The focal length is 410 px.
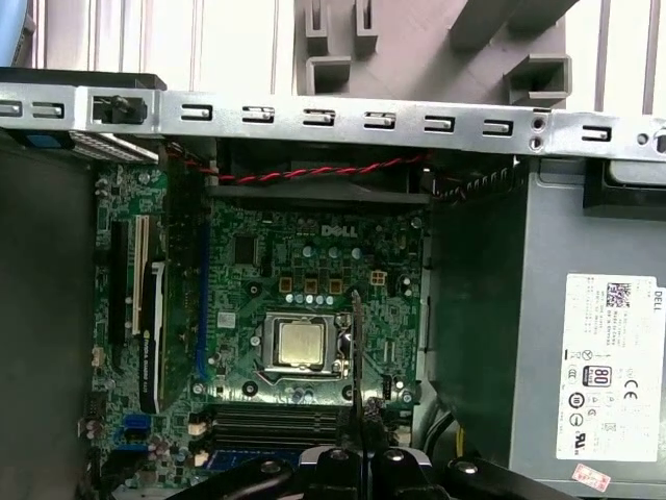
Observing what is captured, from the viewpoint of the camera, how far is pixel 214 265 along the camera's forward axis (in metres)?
0.307

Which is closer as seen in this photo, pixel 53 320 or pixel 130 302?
pixel 53 320

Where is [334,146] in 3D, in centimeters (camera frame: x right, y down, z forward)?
(0.1, -4.2, 15.8)

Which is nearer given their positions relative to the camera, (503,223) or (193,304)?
(503,223)

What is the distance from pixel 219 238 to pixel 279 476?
227mm

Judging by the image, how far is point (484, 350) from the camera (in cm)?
20.4

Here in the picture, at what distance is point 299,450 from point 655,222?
0.264 metres

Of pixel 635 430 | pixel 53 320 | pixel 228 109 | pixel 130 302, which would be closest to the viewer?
pixel 228 109

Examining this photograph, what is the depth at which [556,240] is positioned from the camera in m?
0.167

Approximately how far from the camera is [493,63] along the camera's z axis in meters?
0.313

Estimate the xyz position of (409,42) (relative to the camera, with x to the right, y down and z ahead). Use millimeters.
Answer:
(58, -162, 312)

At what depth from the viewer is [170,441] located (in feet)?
1.015

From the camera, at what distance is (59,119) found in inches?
5.79

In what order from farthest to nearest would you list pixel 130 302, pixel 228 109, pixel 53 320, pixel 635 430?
pixel 130 302 → pixel 53 320 → pixel 635 430 → pixel 228 109

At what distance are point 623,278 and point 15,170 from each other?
1.026ft

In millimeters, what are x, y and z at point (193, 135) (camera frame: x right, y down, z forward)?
(-52, -44, 152)

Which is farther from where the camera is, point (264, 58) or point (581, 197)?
point (264, 58)

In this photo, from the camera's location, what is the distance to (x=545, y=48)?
1.029 ft

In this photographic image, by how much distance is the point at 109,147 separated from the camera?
0.812ft

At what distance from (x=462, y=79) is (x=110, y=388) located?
354mm

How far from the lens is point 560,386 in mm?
170

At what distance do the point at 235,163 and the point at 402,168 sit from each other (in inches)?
2.65

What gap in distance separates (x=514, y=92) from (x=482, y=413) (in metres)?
0.231
